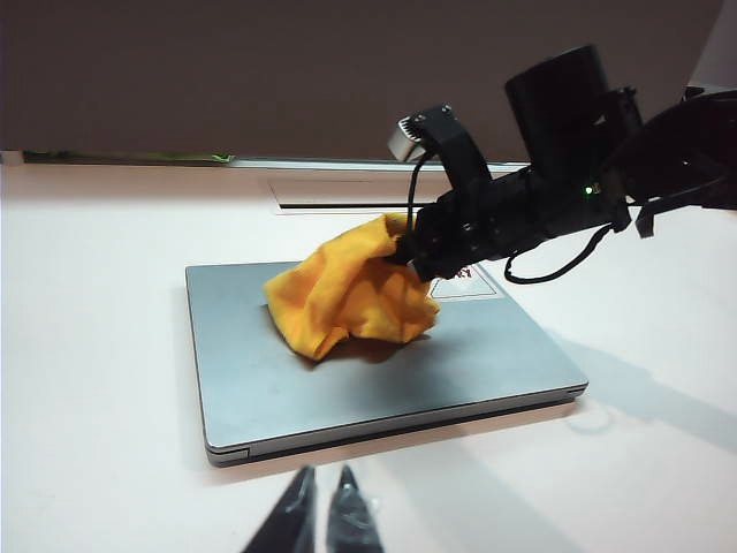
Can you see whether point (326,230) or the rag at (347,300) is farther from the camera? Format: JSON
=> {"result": "point (326,230)"}
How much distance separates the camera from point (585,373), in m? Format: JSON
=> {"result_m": 0.500}
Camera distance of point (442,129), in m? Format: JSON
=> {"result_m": 0.399}
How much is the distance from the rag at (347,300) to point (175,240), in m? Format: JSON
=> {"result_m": 0.253}
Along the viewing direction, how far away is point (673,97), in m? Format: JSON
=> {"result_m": 0.956}
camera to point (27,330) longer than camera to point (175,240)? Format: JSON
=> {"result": false}
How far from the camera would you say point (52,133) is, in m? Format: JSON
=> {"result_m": 0.662}
